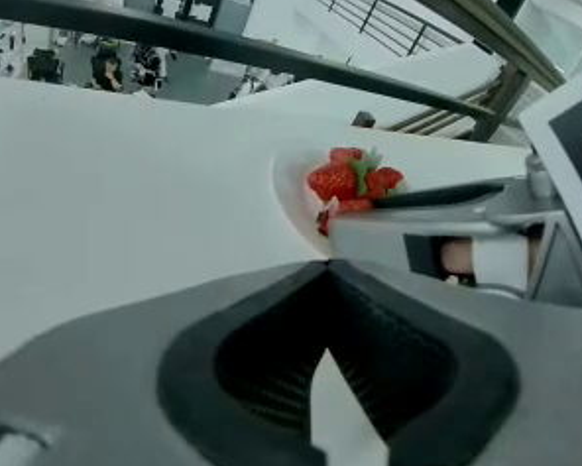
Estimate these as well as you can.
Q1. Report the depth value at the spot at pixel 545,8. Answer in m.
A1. 3.184 m

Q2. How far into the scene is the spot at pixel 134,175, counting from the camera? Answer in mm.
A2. 186 mm

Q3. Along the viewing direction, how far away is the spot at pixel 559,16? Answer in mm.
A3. 3100 mm

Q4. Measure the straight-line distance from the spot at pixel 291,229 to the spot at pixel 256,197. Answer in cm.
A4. 3.5 cm

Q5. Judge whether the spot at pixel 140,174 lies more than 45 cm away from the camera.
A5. no

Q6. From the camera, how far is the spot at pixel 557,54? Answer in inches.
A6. 136.1 in

